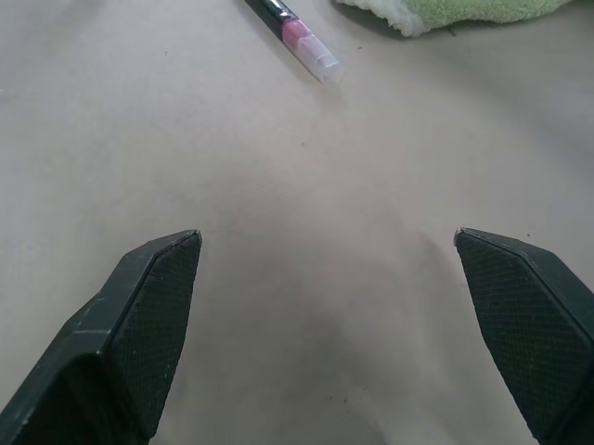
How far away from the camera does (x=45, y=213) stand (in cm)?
12.0

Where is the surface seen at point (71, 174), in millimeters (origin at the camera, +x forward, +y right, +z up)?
(128, -80, 17)

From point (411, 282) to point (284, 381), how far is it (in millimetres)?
47

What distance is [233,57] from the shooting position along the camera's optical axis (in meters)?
0.160

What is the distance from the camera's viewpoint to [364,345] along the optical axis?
102mm

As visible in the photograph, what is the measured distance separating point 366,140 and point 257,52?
0.068 m

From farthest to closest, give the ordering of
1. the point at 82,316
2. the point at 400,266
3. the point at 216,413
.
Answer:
1. the point at 400,266
2. the point at 216,413
3. the point at 82,316

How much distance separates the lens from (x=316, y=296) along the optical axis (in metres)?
0.108

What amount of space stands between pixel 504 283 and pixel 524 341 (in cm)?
1.3

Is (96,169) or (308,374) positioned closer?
(308,374)

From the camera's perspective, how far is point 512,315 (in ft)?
0.244

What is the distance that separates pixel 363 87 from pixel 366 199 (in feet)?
0.180

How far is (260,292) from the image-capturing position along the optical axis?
10.8 centimetres

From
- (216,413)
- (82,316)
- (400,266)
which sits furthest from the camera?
(400,266)

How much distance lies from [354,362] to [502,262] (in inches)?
1.82

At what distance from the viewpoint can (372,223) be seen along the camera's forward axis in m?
0.120

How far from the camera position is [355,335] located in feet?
0.338

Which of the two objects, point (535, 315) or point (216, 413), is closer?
point (535, 315)

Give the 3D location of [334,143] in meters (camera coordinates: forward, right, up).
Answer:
(0.137, 0.014, 0.030)

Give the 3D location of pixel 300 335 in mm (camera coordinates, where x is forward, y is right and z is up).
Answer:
(103, 1, -31)

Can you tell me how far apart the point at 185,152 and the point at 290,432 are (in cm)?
9.9

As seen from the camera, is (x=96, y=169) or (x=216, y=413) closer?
(x=216, y=413)

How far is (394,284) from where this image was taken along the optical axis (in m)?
0.110
